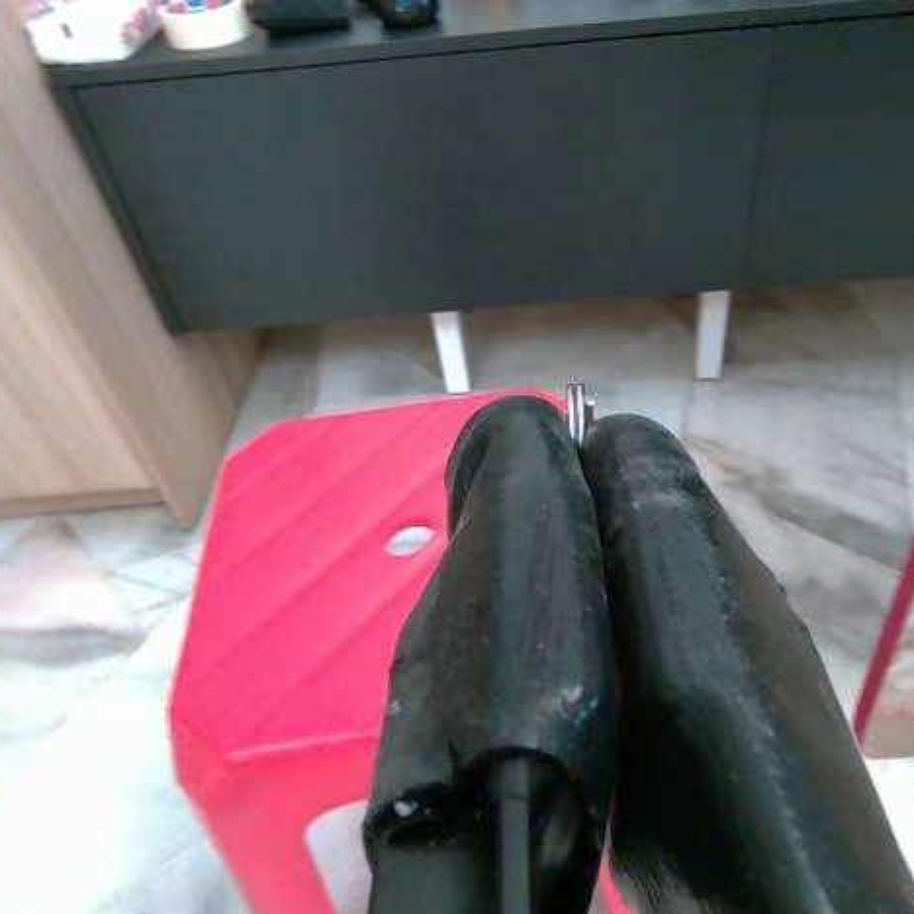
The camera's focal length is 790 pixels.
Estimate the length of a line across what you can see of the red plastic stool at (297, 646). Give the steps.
Real size ≈ 30.1 cm
Endpoints: (230, 865), (370, 411)
Apparent size = √((370 − 230)² + (865 − 411)²) = 475 px
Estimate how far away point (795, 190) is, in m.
0.97
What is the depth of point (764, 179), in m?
0.96
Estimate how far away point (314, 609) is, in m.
0.45
